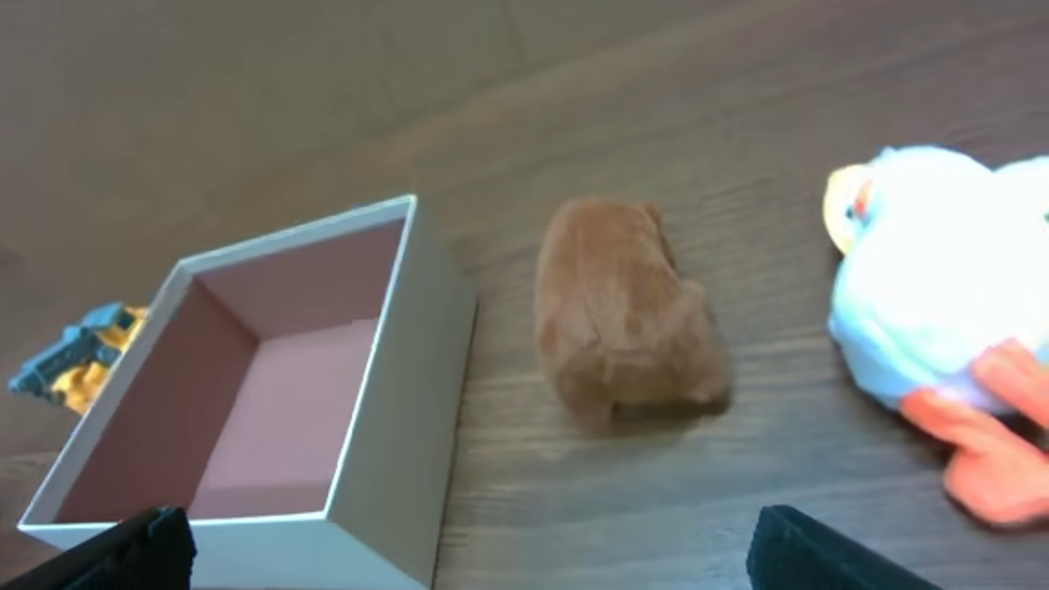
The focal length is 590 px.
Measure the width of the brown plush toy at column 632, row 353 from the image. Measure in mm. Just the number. 76
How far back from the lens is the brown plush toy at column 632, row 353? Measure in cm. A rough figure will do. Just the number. 25
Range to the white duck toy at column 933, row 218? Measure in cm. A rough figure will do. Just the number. 22
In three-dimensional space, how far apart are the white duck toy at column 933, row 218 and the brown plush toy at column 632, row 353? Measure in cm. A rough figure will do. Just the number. 12
